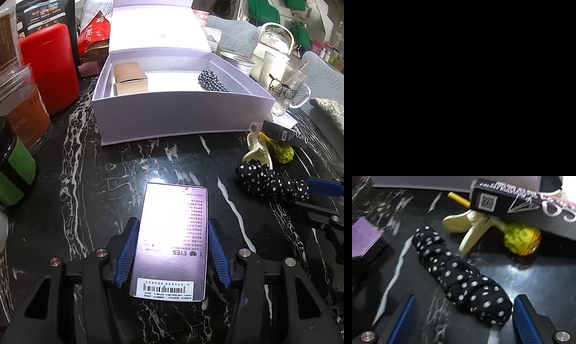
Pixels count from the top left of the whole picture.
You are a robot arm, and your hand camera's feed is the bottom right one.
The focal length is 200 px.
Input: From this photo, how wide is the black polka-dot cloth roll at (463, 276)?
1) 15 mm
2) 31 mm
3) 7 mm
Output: 2
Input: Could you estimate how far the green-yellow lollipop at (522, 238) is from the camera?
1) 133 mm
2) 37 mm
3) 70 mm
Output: 1
